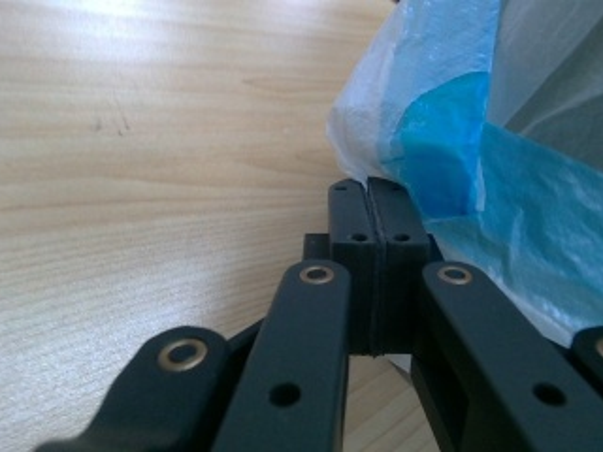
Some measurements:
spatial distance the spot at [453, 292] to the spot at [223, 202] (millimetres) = 133
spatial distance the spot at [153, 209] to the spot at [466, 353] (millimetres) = 143
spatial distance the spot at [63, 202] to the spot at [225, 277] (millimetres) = 65
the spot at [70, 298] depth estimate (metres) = 0.143
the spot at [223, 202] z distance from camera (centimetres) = 18.7
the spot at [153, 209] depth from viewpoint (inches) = 6.8
